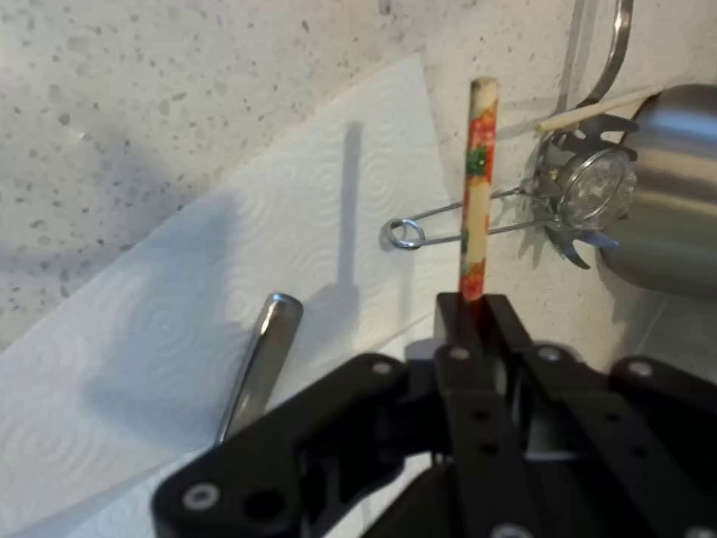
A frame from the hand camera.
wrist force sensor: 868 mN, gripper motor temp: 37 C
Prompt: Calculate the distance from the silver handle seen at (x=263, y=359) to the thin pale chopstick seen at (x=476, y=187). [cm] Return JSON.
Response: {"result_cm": 10.7}

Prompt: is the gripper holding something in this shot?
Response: Yes, it's holding a thin stick with a colourful pattern.

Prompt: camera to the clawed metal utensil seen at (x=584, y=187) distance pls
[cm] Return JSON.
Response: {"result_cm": 29.4}

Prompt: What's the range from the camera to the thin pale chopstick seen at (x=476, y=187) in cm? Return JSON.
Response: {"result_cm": 15.4}

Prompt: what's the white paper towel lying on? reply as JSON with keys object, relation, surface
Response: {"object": "white paper towel", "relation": "on", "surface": "speckled countertop"}

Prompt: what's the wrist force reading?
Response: 868 mN

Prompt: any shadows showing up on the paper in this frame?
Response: Yes, there are clear but soft-edged shadows across the paper.

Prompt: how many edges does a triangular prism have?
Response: 9 edges

